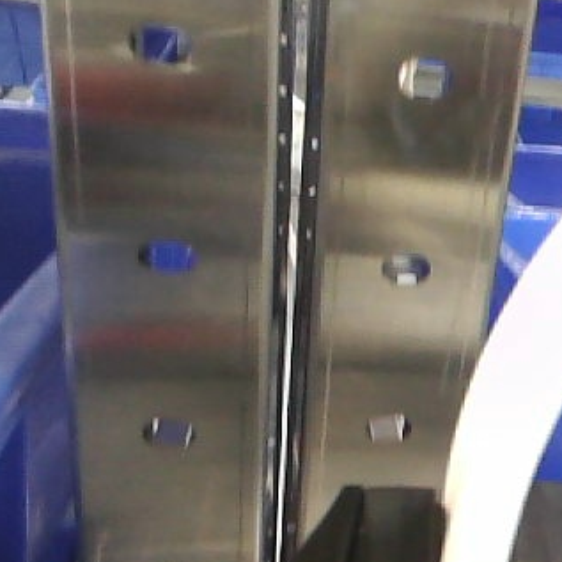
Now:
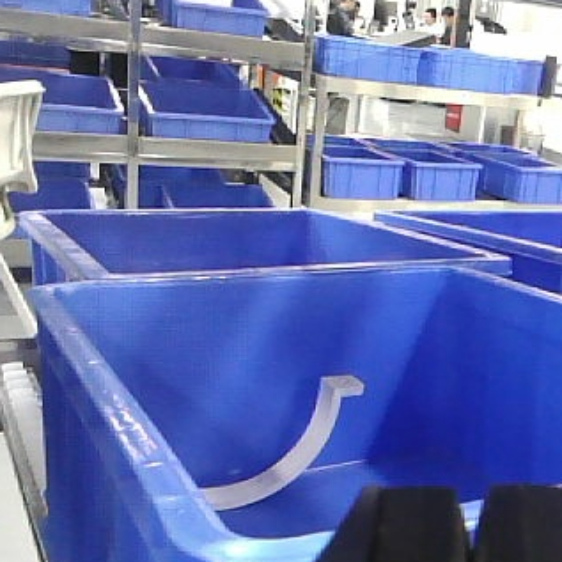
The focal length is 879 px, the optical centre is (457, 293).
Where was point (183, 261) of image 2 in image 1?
[552, 197]
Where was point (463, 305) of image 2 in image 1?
out of view
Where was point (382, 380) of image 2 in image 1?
out of view
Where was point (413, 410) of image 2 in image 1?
out of view
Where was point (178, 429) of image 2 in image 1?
out of view
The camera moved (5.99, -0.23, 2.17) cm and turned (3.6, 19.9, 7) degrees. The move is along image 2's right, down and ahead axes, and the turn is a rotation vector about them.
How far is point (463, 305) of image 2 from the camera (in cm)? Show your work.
Match in image 1: out of view, so can't triangulate
Estimated depth ≈ 70.1 cm
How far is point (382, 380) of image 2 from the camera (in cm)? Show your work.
Match in image 1: out of view, so can't triangulate
Estimated depth ≈ 70.6 cm
